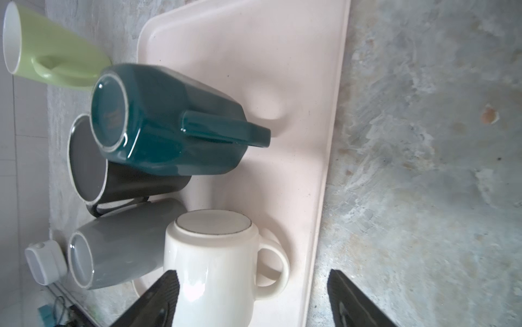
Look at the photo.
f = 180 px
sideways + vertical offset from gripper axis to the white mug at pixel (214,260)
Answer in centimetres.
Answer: Left: 2.9 centimetres and down: 2.7 centimetres.
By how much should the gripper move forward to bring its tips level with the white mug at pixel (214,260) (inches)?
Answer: Around 1.3 inches.
